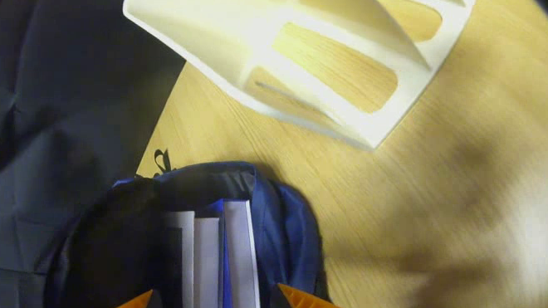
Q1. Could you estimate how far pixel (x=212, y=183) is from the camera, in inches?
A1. About 11.0 in

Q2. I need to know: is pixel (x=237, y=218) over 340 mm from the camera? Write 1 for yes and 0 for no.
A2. 0

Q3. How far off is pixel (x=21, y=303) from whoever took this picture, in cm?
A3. About 35.3 cm

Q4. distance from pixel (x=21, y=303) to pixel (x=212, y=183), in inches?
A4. About 28.9 in

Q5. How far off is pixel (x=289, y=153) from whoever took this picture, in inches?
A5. About 10.4 in

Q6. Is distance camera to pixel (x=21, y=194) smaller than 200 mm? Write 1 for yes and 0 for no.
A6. 0

